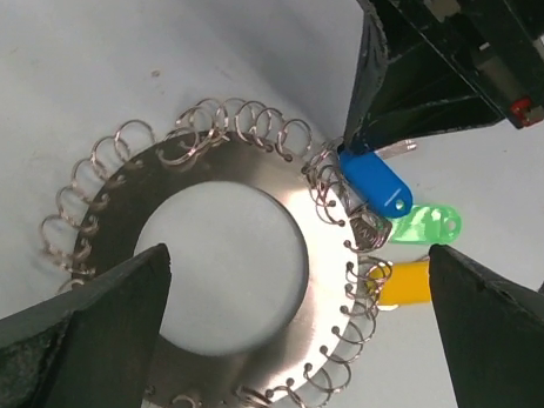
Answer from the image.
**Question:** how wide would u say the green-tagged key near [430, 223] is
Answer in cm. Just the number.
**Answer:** 2.2

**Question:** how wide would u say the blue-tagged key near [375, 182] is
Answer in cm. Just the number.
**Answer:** 2.1

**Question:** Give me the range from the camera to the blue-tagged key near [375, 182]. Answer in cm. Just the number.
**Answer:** 24.9

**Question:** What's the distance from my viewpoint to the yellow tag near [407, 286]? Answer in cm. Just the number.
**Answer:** 25.0

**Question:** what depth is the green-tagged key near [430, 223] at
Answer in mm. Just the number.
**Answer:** 263

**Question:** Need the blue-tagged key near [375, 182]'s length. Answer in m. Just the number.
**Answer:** 0.048

